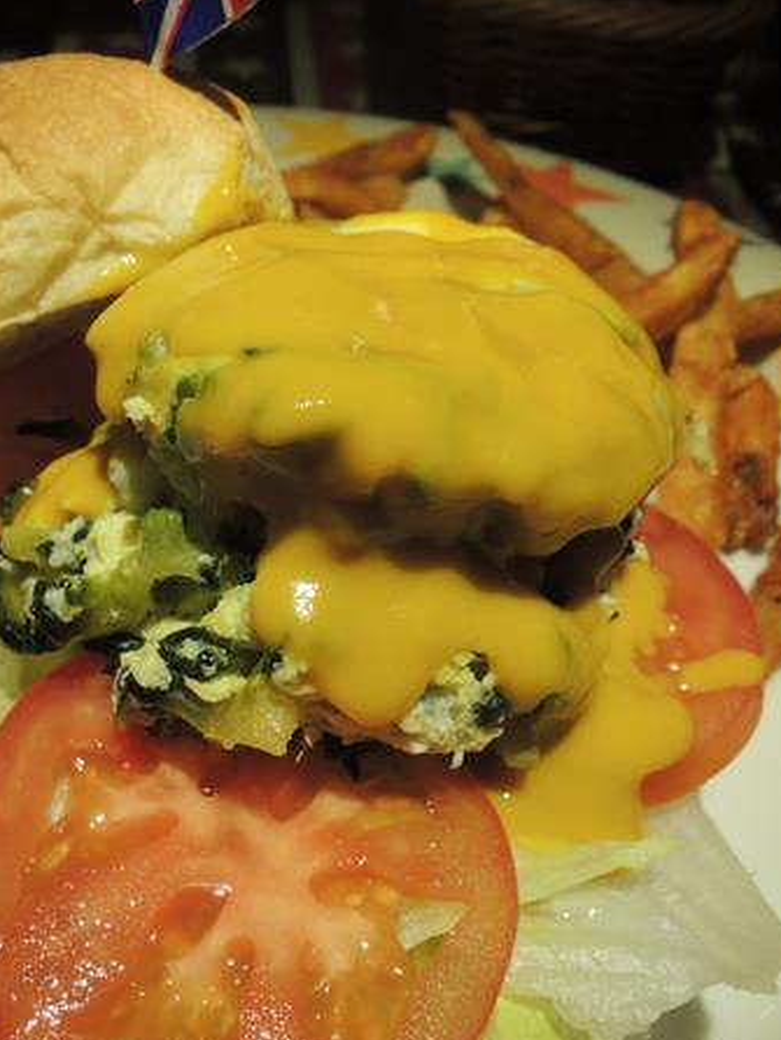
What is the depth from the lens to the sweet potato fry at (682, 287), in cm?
22.8
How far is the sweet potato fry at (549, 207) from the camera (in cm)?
26.1
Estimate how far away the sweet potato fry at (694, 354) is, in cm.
22.5
